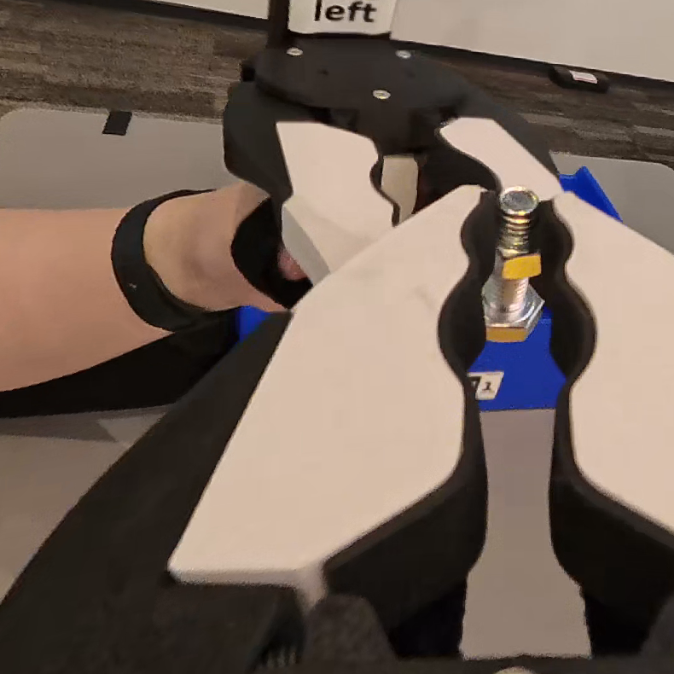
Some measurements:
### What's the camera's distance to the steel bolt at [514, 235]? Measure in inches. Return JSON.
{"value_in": 5.0}

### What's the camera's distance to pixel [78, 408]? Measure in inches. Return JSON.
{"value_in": 19.0}

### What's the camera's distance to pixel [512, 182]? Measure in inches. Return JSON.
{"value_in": 7.5}

